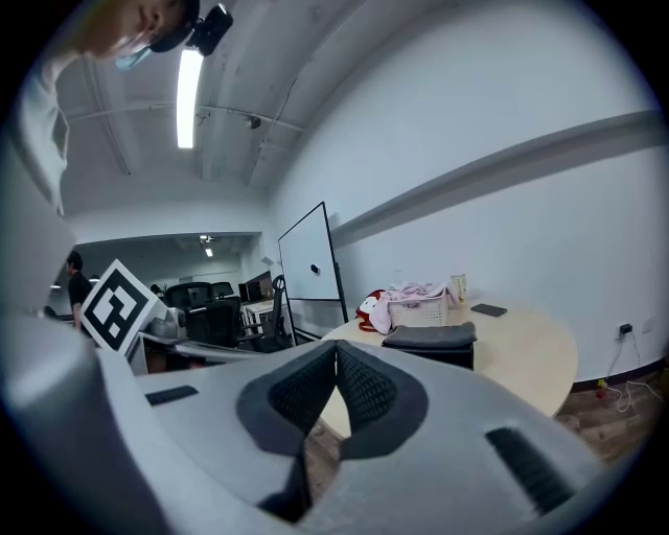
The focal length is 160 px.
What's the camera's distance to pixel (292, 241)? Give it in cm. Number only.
191.0

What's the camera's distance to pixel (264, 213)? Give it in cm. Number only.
297.8

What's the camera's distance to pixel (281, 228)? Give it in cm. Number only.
254.3

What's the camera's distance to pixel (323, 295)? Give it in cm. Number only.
148.0

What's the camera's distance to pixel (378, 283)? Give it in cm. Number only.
132.9

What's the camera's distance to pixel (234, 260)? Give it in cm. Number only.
474.4

